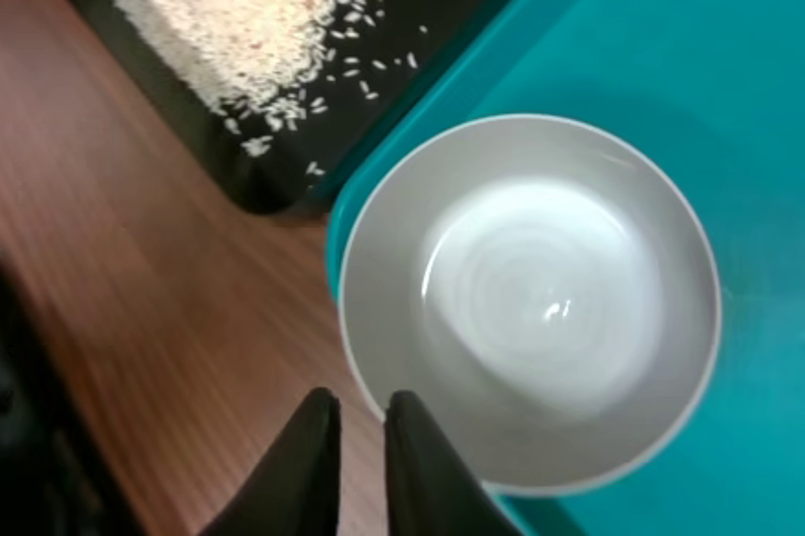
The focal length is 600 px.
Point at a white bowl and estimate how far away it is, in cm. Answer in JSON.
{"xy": [530, 279], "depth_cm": 23.1}
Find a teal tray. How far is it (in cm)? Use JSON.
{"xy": [697, 33], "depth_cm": 22.6}
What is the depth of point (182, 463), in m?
0.28
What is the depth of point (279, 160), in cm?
29.1
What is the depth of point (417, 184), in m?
0.22
